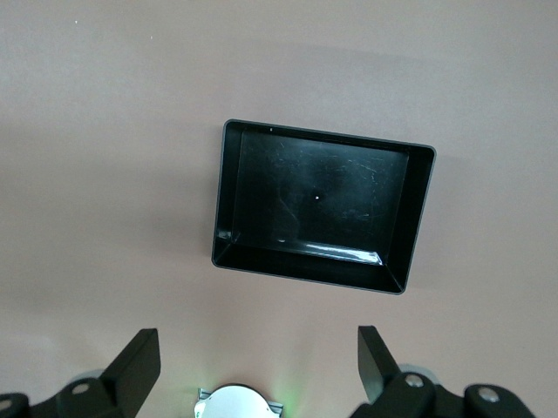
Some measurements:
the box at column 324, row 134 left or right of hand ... Right
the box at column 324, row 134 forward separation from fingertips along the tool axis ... 389mm
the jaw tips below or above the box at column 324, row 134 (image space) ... Below
